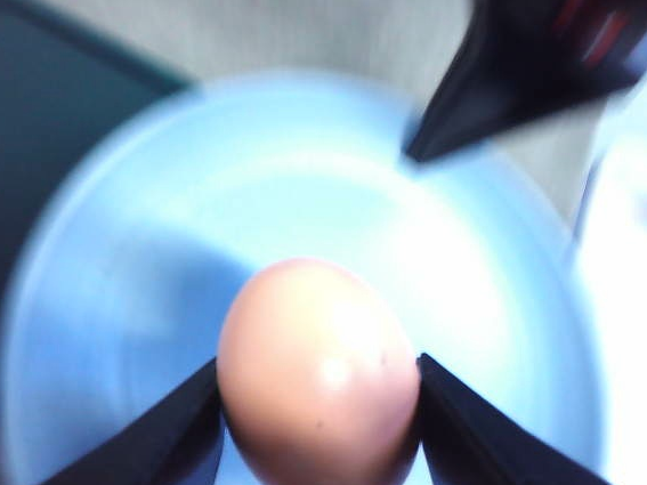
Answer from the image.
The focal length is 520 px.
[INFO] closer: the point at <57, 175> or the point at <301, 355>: the point at <301, 355>
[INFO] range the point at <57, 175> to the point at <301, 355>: 20.8 cm
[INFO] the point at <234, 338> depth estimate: 11.1 cm
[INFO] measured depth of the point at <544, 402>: 23.3 cm
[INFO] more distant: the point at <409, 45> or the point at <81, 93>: the point at <409, 45>
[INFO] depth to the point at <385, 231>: 24.3 cm
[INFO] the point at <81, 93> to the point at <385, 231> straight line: 17.9 cm
